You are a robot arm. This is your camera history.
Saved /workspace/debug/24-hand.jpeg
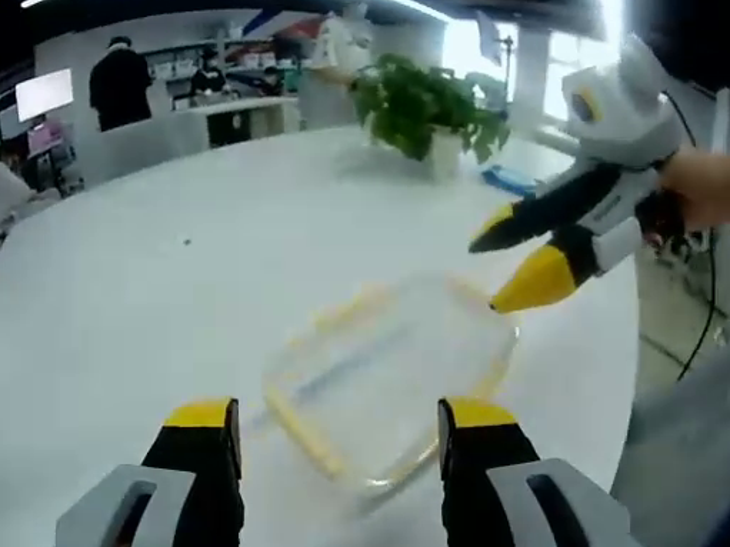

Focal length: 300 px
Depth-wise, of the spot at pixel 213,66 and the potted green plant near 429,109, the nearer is the potted green plant near 429,109.
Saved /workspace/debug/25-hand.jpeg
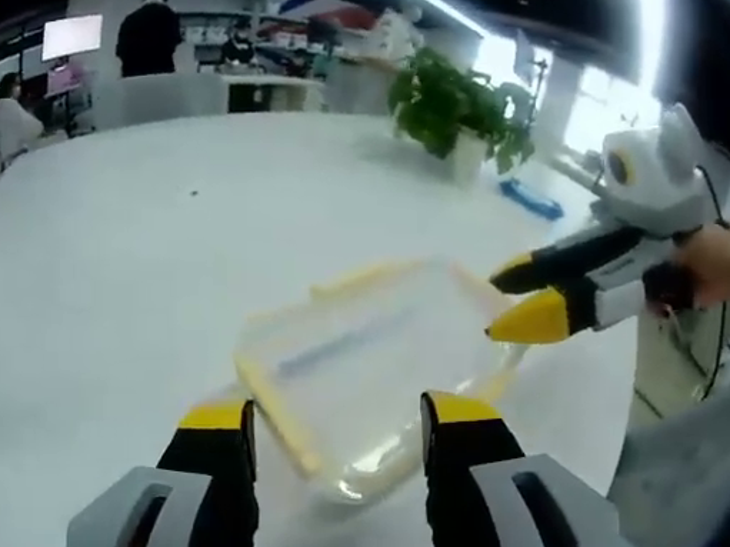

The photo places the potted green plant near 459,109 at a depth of 53 cm.
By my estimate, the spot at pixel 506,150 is 63 cm from the camera.
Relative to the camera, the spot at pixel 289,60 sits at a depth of 355 cm.
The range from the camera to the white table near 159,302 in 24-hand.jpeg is 31 cm.
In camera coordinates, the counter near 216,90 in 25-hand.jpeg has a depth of 78 cm.
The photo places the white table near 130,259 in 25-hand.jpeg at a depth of 26 cm.
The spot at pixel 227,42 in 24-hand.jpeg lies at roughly 321 cm from the camera.
